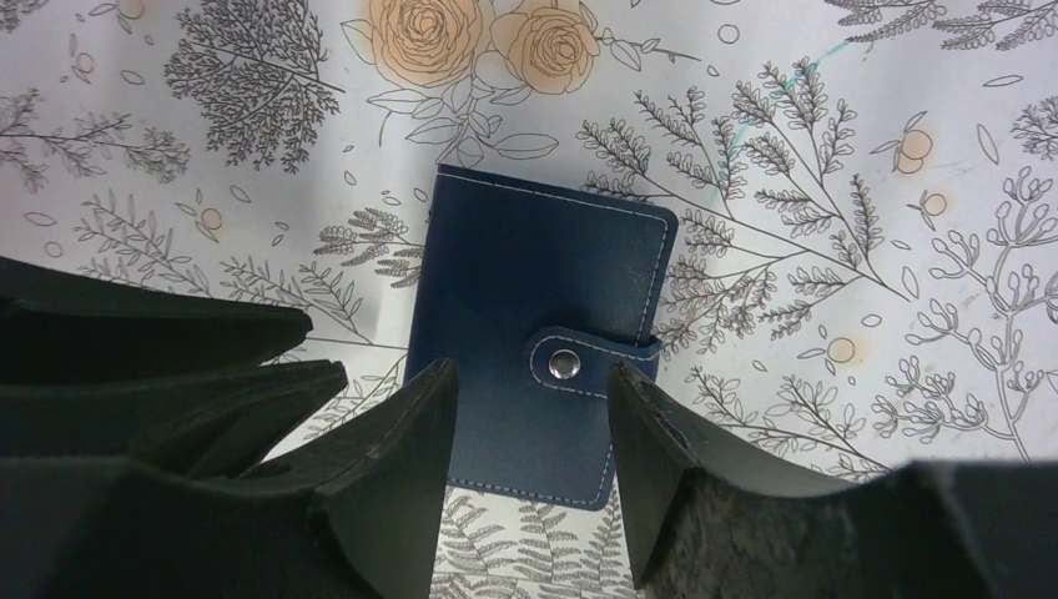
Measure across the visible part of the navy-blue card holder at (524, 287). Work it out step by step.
True size ≈ 10.3 cm
Opposite edges: (508, 496), (561, 187)
Size in pixels = √((561 − 508)² + (496 − 187)²) = 314 px
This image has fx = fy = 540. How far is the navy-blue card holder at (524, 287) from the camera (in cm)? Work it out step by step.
Depth = focal length × true size / size in pixels = 540 × 10.3 / 314 = 17.7 cm
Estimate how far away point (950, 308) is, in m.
0.179
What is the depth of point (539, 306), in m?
0.166
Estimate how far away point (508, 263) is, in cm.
16.5
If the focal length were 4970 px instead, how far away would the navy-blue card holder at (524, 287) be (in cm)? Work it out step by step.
Depth = focal length × true size / size in pixels = 4970 × 10.3 / 314 = 163.0 cm
